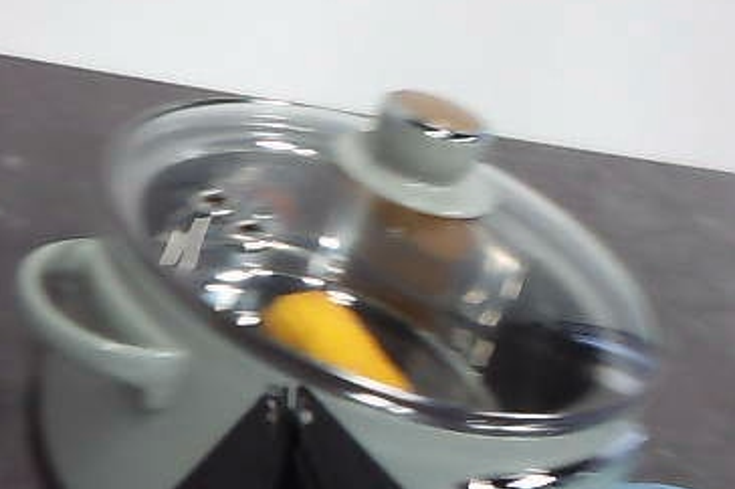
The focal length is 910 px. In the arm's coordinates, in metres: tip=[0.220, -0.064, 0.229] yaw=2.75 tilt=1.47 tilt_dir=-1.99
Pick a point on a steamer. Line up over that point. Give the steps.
Steamer: pixel (132, 411)
Spot straight below the gripper: below the image
Offset right in the image: about -0.019 m
Offset up in the image: about 0.147 m
Image right, in the arm's axes = (cos(yaw), sin(yaw)) = (cos(2.75), sin(2.75)) = (-0.924, 0.382)
Image up, in the arm's axes = (-sin(yaw), cos(yaw)) = (-0.382, -0.924)
Move = offset right * image right + offset up * image up = -0.019 * (-0.924, 0.382) + 0.147 * (-0.382, -0.924) = (-0.039, -0.143) m
New position = tip + move = (0.220, -0.064) + (-0.039, -0.143) = (0.181, -0.207) m
Length of the move = sqrt((-0.039)^2 + (-0.143)^2) = 0.148 m
Lined up already (within 0.02 m)? 0.148 >= 0.02, so no
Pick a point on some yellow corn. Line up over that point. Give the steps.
Yellow corn: pixel (334, 338)
Spot straight below the gripper: below the image
Offset right in the image: about 0.059 m
Offset up in the image: about 0.230 m
Image right, in the arm's axes = (cos(yaw), sin(yaw)) = (cos(2.75), sin(2.75)) = (-0.924, 0.382)
Image up, in the arm's axes = (-sin(yaw), cos(yaw)) = (-0.382, -0.924)
Move = offset right * image right + offset up * image up = 0.059 * (-0.924, 0.382) + 0.230 * (-0.382, -0.924) = (-0.142, -0.190) m
New position = tip + move = (0.220, -0.064) + (-0.142, -0.190) = (0.078, -0.254) m
Length of the move = sqrt((-0.142)^2 + (-0.190)^2) = 0.237 m
Lined up already (within 0.02 m)? 0.237 >= 0.02, so no
